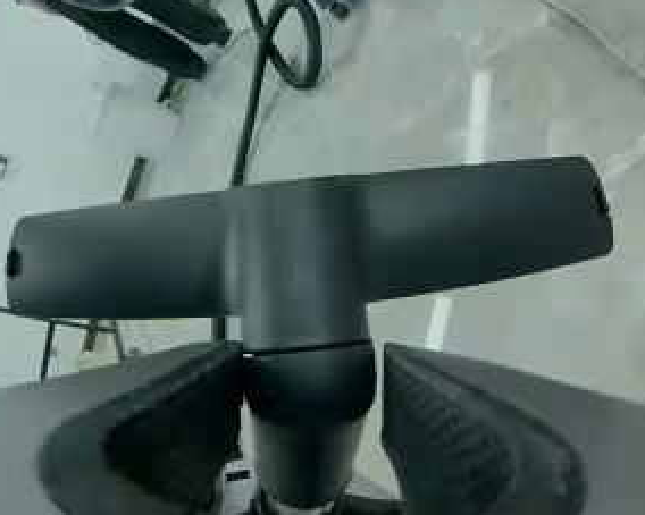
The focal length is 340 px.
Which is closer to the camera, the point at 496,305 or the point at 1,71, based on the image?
the point at 496,305

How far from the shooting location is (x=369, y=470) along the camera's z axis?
1.639 feet

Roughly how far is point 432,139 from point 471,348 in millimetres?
319

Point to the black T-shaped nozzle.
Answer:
[300,237]

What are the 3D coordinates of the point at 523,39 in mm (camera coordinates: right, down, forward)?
(310, -310, 410)

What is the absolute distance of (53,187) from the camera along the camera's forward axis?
2.168 meters

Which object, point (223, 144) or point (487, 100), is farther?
point (223, 144)

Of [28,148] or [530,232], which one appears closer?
[530,232]

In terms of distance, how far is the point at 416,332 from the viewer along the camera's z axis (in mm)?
503

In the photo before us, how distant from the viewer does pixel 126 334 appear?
5.668ft

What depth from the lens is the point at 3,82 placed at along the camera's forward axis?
5.730 feet

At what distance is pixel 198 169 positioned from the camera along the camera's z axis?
1.460 m

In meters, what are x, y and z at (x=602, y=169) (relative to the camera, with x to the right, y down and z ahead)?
(0.326, -0.086, 0.331)

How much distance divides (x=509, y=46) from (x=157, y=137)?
2.075 metres

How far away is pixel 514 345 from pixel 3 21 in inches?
133.17

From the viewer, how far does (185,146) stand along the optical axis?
5.698ft

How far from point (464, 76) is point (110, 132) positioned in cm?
204.8

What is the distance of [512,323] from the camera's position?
15.78 inches
